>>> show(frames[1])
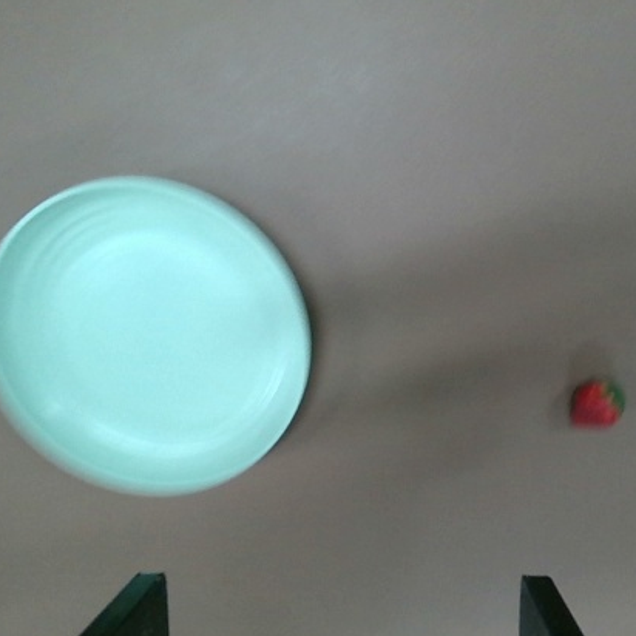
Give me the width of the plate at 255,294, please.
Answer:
7.8 inches
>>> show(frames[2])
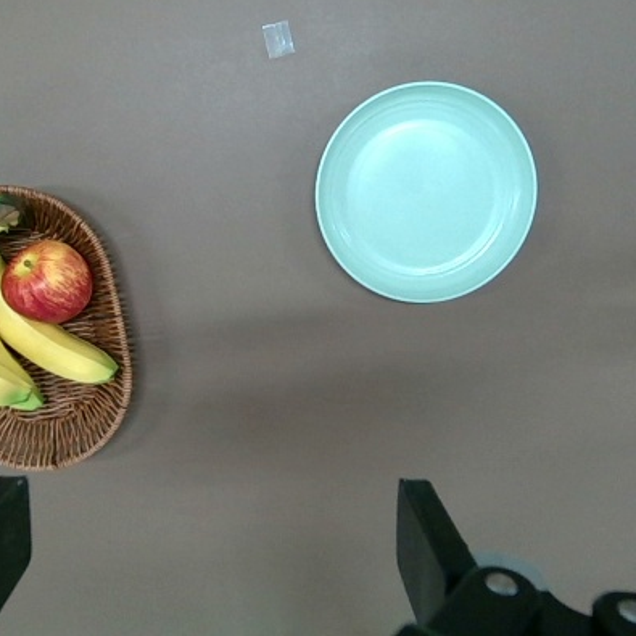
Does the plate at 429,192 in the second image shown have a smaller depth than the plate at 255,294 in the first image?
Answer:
No
